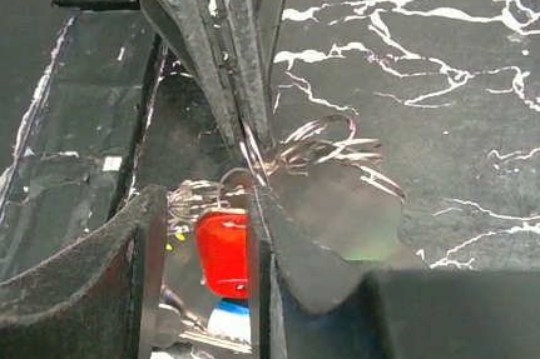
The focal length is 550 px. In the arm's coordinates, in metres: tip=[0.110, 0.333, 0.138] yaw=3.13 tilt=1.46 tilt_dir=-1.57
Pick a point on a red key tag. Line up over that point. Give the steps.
Red key tag: at (228, 282)
Where the gripper would land: (216, 231)
Offset right in the picture ≈ 0.001 m
Offset up in the picture ≈ -0.010 m
Picture right, in the arm's axes = (cos(yaw), sin(yaw)) = (cos(3.13), sin(3.13)) = (-1.000, 0.012)
Picture up, in the arm's axes = (-sin(yaw), cos(yaw)) = (-0.012, -1.000)
Move = offset right × picture right + offset up × picture up = 0.001 × (-1.000, 0.012) + (-0.010) × (-0.012, -1.000) = (-0.001, 0.010) m
Target = tip + move = (0.110, 0.333) + (-0.001, 0.010) = (0.109, 0.343) m
Length of the move = √((-0.001)² + 0.010²) = 0.010 m
Already lined up (within 0.02 m)? 0.010 < 0.02, so yes
